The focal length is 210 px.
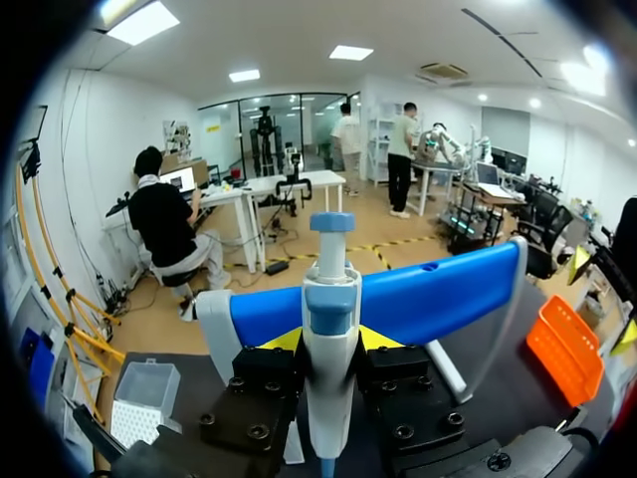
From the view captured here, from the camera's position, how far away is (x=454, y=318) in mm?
147

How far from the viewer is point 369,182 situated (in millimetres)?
4505

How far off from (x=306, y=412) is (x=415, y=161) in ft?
10.275

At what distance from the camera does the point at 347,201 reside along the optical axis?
3.368 meters

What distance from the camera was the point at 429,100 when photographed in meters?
3.597

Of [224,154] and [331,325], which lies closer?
[331,325]

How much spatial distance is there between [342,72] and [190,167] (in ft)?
13.142

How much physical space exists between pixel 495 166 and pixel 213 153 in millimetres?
5833

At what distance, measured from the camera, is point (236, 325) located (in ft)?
0.342

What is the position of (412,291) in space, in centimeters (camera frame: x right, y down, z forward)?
(5.5, 2.8, 12.9)

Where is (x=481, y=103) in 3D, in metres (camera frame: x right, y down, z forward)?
(3.978, -3.810, 3.402)

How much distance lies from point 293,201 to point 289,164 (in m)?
1.651

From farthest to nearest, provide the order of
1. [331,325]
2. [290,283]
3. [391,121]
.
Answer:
1. [391,121]
2. [290,283]
3. [331,325]

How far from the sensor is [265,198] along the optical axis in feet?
9.700

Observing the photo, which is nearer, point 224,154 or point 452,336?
point 452,336

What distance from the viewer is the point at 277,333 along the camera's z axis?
0.378ft

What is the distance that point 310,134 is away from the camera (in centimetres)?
495.5
